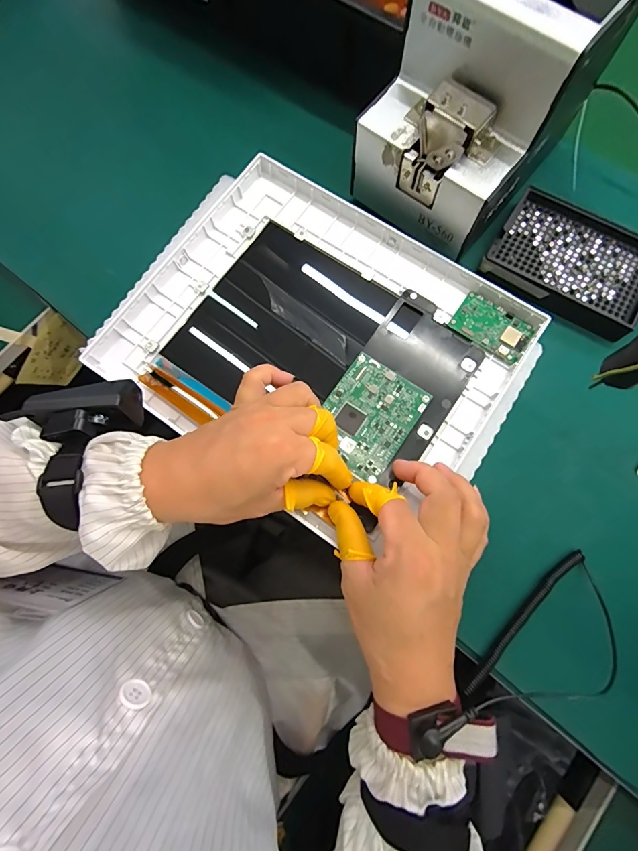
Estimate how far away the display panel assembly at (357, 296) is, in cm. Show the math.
Endpoints: (155, 258), (489, 450)
Real size ≈ 33.1 cm
Size in the image = sqrt((489 - 155)^2 + (450 - 258)^2) = 385 px
Focal length ≈ 380 px
Distance from the camera = focal length * real size / size in the image = 380 * 33.1 / 385 = 32.7 cm
